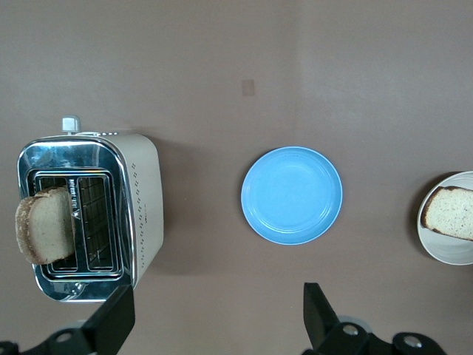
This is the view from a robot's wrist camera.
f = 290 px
Sorting detections by x ascending, would the toaster come after or before an object sitting exactly at the image centre?

before

To turn away from the toaster, should the wrist camera pan left or right?

right

